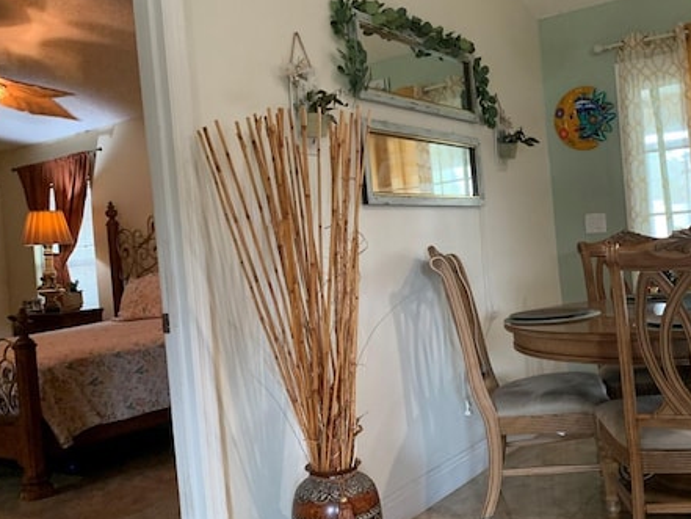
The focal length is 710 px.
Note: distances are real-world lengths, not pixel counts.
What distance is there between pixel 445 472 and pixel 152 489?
1.45 meters

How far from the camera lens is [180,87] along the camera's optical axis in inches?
77.7

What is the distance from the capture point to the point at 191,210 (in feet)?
6.53

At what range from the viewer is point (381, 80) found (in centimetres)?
274

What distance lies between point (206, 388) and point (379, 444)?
0.85m

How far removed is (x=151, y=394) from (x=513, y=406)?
2165 millimetres

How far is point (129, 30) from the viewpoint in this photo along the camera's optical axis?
432cm

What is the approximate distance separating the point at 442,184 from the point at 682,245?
54.0 inches

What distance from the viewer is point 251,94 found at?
2.19 meters

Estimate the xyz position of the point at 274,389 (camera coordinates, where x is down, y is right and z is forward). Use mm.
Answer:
(401, -215, 2217)

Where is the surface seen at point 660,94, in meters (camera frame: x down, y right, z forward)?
(-0.88, 1.69, 3.67)

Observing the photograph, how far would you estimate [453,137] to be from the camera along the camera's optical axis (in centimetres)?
314

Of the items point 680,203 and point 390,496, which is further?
point 680,203

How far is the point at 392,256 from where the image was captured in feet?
8.90

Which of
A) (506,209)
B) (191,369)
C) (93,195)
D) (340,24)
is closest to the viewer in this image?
(191,369)

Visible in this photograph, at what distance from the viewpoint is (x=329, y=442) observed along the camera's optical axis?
200cm

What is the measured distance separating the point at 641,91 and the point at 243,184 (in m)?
2.59

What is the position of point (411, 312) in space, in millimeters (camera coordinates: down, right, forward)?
(212, 264, 2813)

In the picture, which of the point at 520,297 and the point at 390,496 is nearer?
the point at 390,496

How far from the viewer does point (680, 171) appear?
143 inches

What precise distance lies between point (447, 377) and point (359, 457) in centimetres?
67

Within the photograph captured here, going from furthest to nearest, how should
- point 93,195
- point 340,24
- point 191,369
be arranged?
point 93,195 > point 340,24 > point 191,369

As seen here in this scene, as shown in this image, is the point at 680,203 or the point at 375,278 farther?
the point at 680,203
